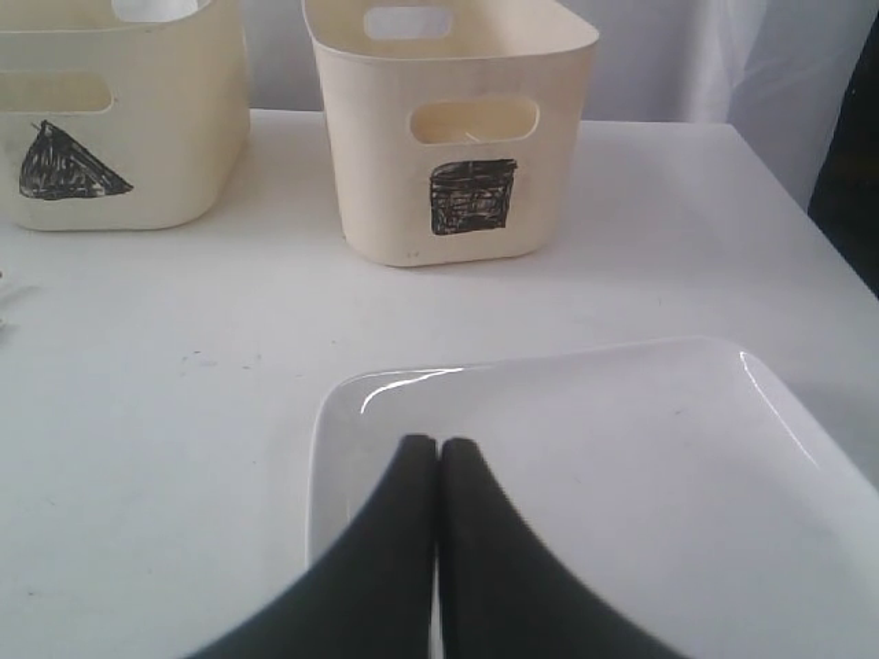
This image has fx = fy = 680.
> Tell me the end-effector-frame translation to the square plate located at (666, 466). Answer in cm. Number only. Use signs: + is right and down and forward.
[+11.5, +11.9, +18.2]
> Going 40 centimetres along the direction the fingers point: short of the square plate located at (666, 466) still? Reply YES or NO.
NO
